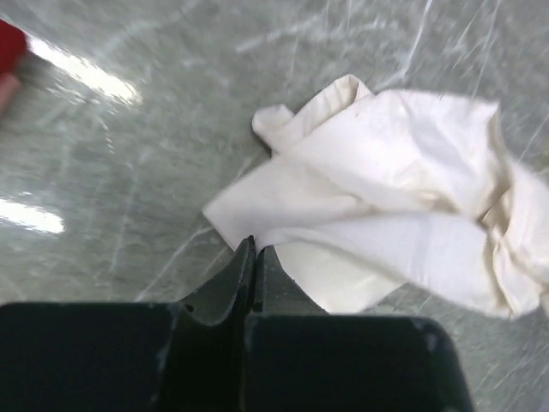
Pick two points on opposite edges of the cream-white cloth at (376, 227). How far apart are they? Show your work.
Real size: about 21.0 cm
Edge pixels: (374, 303), (381, 93)
Size in the image = sqrt((381 - 374)^2 + (303 - 93)^2) = 210 px
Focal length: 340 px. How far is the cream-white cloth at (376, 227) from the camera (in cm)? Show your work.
Distance = focal length * real size / size in the image = 340 * 21.0 / 210 = 34.0 cm
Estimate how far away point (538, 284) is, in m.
0.391
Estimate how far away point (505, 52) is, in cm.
39.5
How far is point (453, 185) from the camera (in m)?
0.354
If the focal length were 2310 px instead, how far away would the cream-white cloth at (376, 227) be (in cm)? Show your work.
Distance = focal length * real size / size in the image = 2310 * 21.0 / 210 = 231.0 cm
